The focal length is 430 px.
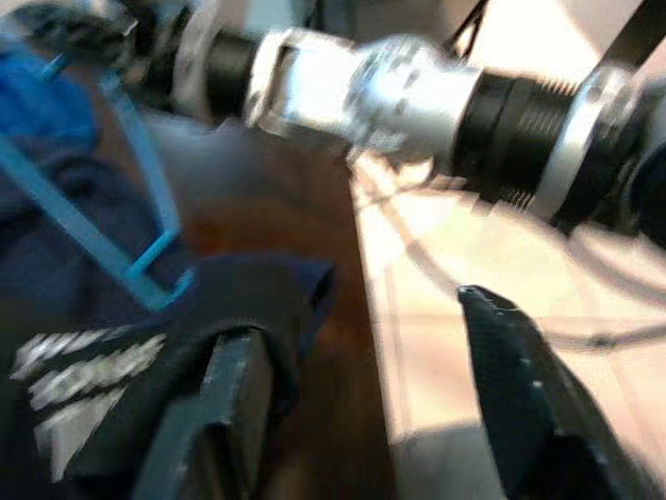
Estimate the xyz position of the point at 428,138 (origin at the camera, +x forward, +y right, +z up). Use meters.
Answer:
(0.204, 0.045, 0.053)

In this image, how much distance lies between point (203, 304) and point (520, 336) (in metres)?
0.064

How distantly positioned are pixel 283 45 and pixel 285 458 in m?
0.223

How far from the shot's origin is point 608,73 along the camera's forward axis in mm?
185

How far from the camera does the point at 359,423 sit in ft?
0.791

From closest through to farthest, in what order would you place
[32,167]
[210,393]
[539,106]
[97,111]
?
[210,393] → [539,106] → [32,167] → [97,111]

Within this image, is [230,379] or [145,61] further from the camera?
[145,61]

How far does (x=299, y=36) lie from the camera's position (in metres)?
0.229

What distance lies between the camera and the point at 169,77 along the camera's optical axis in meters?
0.220

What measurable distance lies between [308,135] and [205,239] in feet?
0.400

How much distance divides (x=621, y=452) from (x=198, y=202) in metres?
0.304

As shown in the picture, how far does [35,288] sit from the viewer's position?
0.222 meters

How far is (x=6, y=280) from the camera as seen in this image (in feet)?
0.718

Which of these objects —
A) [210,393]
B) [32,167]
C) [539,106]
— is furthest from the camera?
[32,167]

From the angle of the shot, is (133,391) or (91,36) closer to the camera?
(133,391)

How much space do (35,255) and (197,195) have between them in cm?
11.9

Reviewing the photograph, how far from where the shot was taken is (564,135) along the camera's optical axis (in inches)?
7.31

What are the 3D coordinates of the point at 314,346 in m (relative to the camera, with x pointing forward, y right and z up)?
(0.268, -0.013, -0.063)

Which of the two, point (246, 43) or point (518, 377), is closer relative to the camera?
point (518, 377)

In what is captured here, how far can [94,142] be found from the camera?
339 mm

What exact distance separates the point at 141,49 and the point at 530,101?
0.641 feet

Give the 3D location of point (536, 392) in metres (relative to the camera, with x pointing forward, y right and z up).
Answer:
(0.071, 0.034, -0.025)

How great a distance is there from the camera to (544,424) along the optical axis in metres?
0.068
